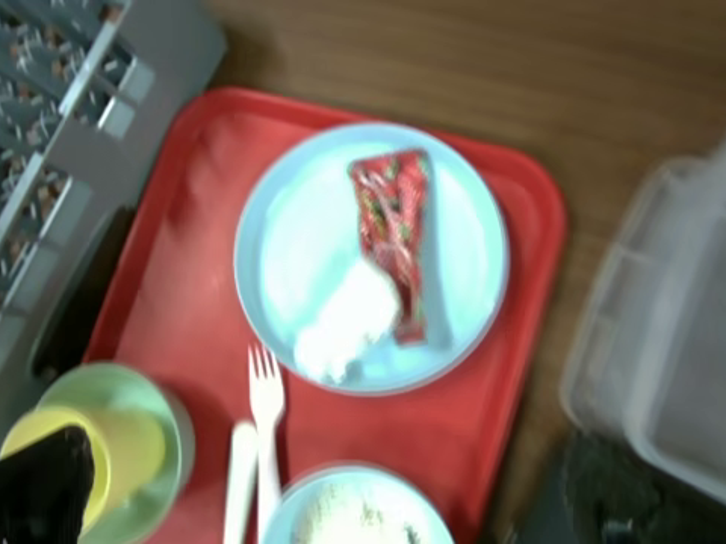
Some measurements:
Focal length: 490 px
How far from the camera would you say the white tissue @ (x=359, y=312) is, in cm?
Around 32.3cm.
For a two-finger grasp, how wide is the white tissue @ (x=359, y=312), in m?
Around 0.043m.
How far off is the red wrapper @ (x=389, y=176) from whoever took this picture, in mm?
Around 346mm.
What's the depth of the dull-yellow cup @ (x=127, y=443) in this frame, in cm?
Around 29.7cm.
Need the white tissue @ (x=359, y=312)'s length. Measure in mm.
Around 87mm.
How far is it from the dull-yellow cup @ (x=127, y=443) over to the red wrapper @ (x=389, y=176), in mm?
Around 243mm.
